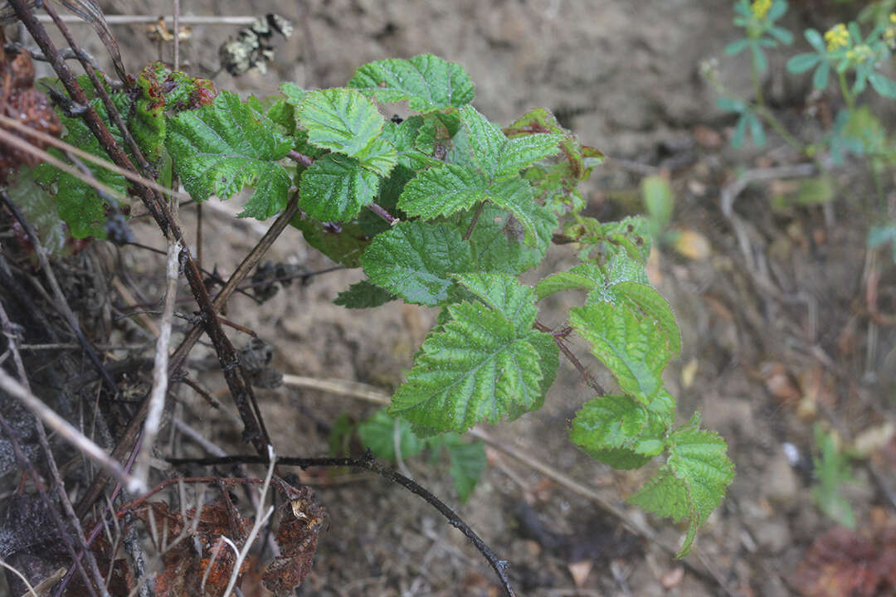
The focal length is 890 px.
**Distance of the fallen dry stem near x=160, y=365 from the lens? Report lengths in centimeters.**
24.1 cm.

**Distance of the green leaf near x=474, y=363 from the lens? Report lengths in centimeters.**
28.2 cm.

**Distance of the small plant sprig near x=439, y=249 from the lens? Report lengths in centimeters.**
30.3 cm.

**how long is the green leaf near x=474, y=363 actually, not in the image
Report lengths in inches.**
2.2 in.

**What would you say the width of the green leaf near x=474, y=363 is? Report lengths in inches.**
1.5 in.

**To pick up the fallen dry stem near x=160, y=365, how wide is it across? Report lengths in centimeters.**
0.3 cm.

